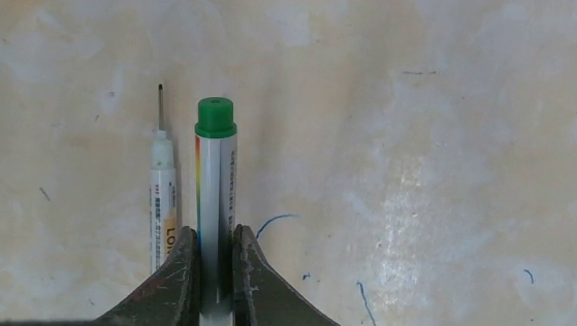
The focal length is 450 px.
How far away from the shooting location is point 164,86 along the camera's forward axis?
7.34 inches

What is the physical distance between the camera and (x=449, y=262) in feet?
0.636

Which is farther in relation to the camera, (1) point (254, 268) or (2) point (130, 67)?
(2) point (130, 67)

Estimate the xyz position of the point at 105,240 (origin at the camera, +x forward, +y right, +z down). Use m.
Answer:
(0.194, -0.083, 0.035)

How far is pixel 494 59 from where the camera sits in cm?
18.5

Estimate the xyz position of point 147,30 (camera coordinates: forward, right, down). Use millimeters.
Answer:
(184, -60, -56)

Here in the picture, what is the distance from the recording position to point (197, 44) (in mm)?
185

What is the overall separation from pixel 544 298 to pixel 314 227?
0.098 meters

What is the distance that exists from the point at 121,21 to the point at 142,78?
2.6 centimetres

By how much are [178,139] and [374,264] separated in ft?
0.325

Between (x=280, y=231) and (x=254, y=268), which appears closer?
(x=254, y=268)

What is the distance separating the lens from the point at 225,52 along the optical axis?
185 mm

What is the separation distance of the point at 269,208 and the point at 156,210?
4.8 centimetres

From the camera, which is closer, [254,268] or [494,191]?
[254,268]

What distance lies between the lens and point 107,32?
18.4 cm

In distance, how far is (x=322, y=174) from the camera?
0.624ft

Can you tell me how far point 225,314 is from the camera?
135mm

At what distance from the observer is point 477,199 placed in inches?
7.52

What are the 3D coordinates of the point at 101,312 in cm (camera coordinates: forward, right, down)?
(19.8, -8.7, 7.0)

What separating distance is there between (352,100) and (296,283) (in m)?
0.081
